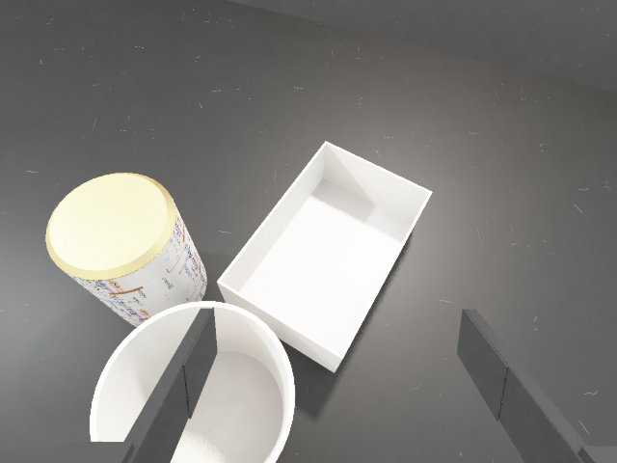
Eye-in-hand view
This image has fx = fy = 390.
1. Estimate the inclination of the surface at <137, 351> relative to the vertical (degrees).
2
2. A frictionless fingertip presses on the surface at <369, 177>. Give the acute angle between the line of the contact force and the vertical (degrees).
90
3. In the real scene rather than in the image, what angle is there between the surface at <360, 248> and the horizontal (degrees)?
0
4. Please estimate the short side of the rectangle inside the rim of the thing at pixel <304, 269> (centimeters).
9.7
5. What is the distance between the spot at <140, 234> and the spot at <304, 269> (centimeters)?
14.8
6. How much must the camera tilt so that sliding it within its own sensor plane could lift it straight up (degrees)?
61
